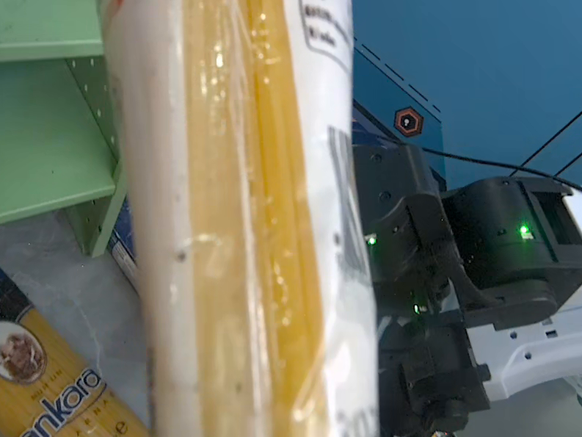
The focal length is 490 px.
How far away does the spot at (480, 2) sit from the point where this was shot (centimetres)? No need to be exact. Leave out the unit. 60
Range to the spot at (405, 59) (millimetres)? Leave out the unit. 690
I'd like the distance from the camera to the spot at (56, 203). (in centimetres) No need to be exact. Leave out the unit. 38
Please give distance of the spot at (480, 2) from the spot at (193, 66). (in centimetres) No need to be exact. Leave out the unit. 64
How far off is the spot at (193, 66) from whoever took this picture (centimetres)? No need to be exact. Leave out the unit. 7
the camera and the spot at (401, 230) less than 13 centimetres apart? No.
